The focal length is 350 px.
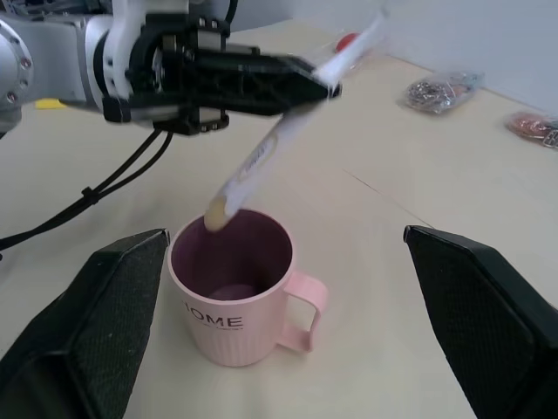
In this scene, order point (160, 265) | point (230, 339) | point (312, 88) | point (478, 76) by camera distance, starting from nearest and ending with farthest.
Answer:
point (160, 265) < point (312, 88) < point (230, 339) < point (478, 76)

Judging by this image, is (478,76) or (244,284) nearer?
(244,284)

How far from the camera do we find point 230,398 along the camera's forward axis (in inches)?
9.48

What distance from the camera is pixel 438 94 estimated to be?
22.20 inches

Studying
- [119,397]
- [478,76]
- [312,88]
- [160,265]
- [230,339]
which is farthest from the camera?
[478,76]

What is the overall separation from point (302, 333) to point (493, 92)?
614 millimetres

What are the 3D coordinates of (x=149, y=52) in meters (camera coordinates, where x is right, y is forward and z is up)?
(-0.063, 0.176, 0.080)

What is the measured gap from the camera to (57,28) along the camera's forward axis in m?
0.191

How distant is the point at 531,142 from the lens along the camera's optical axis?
1.648ft

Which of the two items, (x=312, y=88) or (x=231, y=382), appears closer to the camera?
(x=312, y=88)

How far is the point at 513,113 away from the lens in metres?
0.563

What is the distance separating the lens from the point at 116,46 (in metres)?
0.177

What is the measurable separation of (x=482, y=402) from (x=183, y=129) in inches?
7.31

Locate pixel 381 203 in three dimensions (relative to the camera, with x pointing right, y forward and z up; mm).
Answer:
(128, 398, 5)

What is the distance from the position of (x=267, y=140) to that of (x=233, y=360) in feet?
0.523

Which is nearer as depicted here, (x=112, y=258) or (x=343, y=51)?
(x=112, y=258)

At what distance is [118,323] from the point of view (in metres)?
0.069

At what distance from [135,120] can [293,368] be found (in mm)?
203

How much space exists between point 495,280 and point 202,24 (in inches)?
6.86

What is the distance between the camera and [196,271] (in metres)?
0.239

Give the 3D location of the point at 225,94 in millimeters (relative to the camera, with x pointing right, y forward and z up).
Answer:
(-24, 178, 59)

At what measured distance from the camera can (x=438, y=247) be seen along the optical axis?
8.4 centimetres

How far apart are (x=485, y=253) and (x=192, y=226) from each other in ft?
0.575
